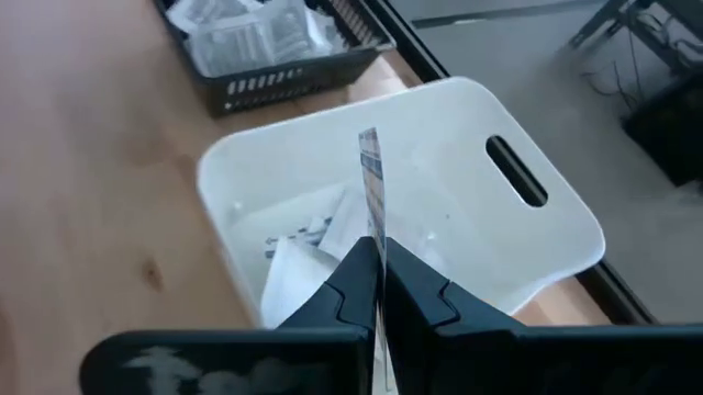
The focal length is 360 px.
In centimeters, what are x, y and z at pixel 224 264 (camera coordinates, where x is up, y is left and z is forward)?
(-4.0, 7.3, 20.9)

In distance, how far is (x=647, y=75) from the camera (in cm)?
233.9

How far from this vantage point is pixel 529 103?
1.979m

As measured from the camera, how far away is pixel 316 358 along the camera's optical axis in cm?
3.6

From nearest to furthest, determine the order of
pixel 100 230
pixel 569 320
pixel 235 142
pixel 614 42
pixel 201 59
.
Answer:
pixel 235 142 < pixel 100 230 < pixel 201 59 < pixel 569 320 < pixel 614 42

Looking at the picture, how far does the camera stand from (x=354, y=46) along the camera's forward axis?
30.5cm

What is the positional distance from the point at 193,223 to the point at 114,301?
57mm

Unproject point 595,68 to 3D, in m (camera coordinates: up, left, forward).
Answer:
(0.871, -1.668, 2.404)

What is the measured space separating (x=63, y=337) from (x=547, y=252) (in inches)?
10.56

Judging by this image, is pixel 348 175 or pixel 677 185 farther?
pixel 677 185

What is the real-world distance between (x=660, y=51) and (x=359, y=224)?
294.9 centimetres

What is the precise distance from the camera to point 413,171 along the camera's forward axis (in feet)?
0.933

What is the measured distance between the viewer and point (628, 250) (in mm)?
1640

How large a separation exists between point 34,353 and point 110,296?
36 millimetres

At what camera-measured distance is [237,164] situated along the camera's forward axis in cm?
17.4

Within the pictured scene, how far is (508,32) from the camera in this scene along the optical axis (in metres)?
2.299

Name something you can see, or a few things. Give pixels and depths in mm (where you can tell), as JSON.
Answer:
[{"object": "white bin", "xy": [441, 154], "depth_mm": 277}, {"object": "blue-striped white packet", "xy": [371, 192]}]
